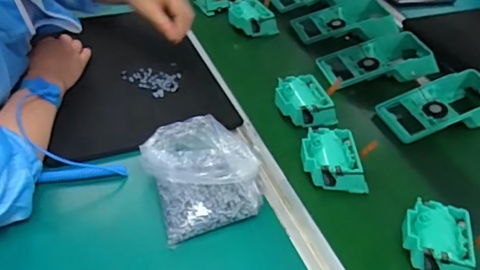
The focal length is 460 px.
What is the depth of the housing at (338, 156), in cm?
57.1
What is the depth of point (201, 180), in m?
0.489
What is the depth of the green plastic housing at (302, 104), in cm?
65.6
